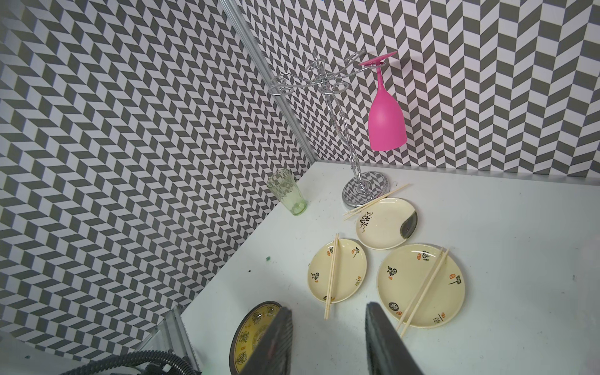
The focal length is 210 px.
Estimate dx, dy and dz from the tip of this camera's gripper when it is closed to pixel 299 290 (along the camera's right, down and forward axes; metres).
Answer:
(-0.040, 0.160, 0.410)

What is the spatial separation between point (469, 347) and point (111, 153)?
2.732 feet

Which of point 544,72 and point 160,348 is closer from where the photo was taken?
point 544,72

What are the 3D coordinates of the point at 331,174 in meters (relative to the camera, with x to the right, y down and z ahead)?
(0.060, -0.077, 0.796)

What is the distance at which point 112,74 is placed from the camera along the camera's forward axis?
1.646 feet

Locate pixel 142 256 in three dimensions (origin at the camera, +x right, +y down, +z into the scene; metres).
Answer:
(-0.506, 0.162, 0.605)

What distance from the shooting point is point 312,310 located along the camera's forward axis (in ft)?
1.50

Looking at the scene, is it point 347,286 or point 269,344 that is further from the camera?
point 347,286

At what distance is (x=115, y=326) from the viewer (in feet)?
1.95

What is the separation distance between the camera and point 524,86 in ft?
1.14

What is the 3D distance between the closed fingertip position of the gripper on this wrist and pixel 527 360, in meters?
0.37

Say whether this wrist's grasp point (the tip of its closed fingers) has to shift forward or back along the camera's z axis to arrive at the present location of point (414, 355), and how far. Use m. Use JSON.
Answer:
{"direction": "forward", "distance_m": 0.237}

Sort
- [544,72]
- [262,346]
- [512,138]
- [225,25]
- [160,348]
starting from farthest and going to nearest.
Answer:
1. [225,25]
2. [160,348]
3. [512,138]
4. [544,72]
5. [262,346]

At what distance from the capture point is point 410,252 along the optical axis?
441 mm

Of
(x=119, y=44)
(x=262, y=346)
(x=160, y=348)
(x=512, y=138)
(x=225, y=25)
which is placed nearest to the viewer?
(x=262, y=346)

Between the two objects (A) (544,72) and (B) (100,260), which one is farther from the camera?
(B) (100,260)

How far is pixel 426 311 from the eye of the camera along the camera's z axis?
36.4 cm

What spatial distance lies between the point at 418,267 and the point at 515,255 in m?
0.16

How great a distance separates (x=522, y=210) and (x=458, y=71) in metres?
0.28

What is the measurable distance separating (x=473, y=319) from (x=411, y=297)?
0.306 feet

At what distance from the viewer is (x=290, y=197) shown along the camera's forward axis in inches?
26.75

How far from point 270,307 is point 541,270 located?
0.51m

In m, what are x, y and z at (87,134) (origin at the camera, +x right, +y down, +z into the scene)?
(-0.540, -0.136, 0.492)

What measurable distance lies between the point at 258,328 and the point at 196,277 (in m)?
0.37

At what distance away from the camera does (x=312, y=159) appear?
947 mm

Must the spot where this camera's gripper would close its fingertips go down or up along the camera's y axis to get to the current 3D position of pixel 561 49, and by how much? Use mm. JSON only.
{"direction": "up", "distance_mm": 247}

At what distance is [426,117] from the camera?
495mm
